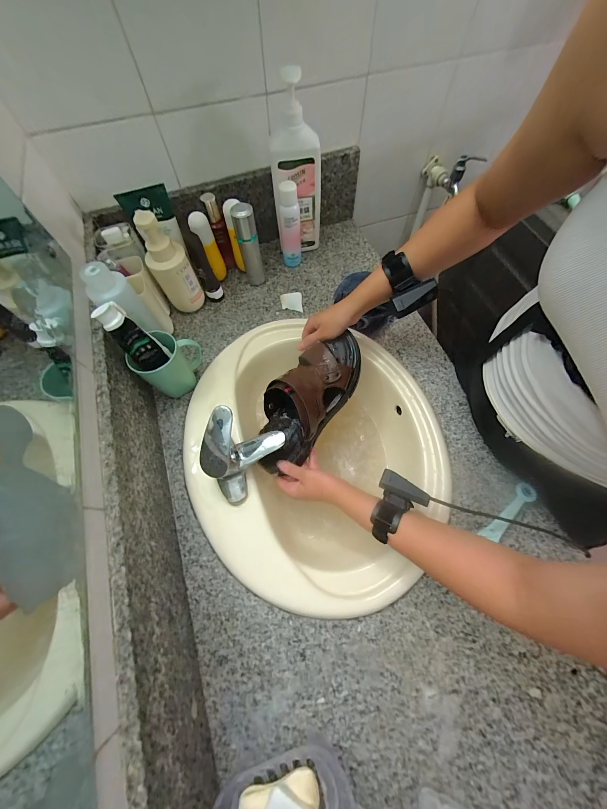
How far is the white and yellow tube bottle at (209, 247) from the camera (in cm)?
60.6
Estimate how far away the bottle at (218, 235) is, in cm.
61.3
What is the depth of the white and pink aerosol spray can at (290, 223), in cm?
61.2
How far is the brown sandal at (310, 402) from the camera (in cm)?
46.6
